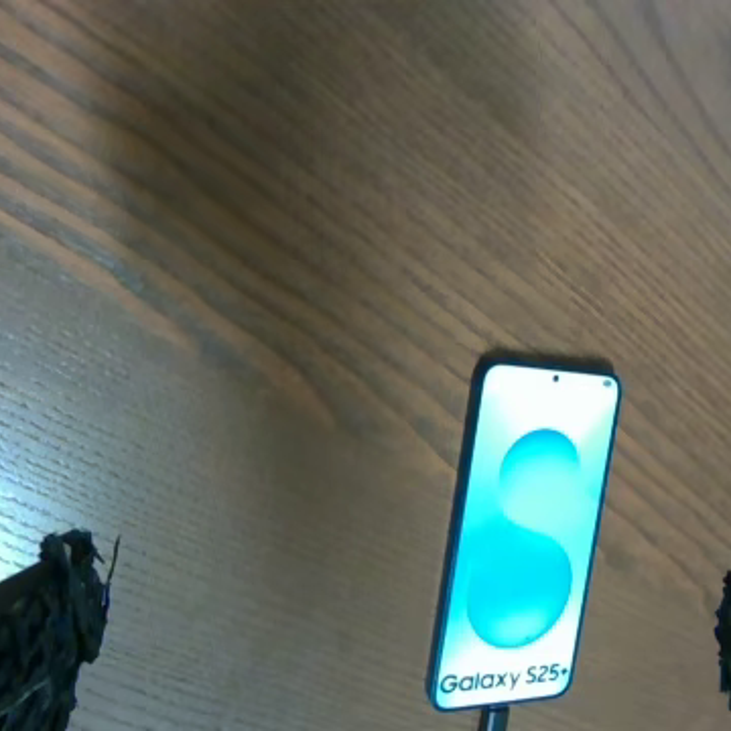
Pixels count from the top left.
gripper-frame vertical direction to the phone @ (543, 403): Down
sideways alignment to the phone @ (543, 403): Right by 5.8 cm
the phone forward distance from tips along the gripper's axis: 18.2 cm
